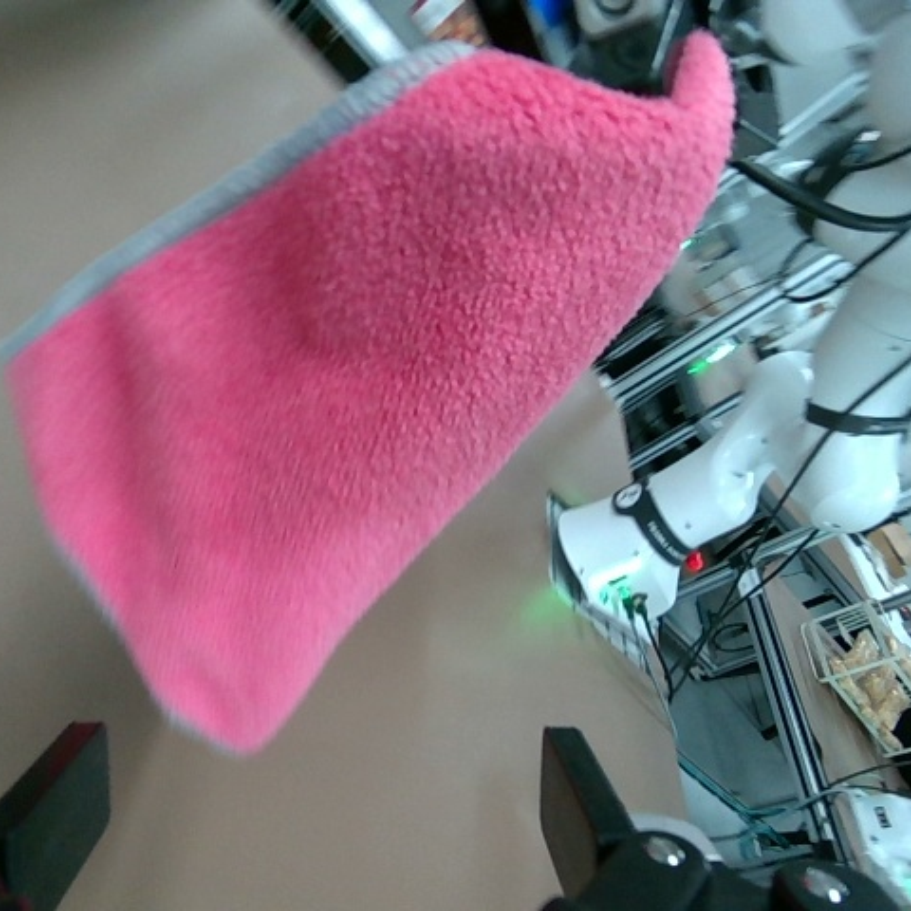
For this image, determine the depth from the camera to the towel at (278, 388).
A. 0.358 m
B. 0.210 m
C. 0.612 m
B

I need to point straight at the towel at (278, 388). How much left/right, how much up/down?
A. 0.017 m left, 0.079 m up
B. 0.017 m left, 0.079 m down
A

